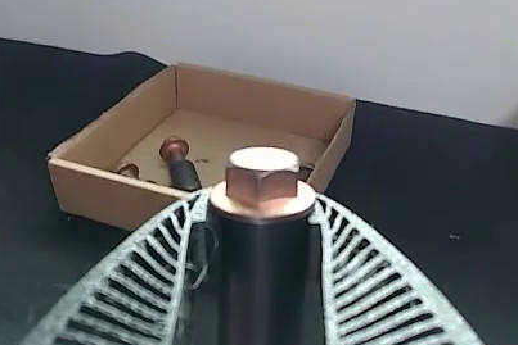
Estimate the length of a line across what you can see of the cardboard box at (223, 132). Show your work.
Real size: about 22.4 cm
Endpoints: (48, 168), (353, 106)
Size in pixels = sqrt((353 - 48)^2 + (168 - 106)^2) = 311 px
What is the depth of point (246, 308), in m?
0.122
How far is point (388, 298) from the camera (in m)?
0.098
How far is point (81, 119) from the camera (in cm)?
49.3
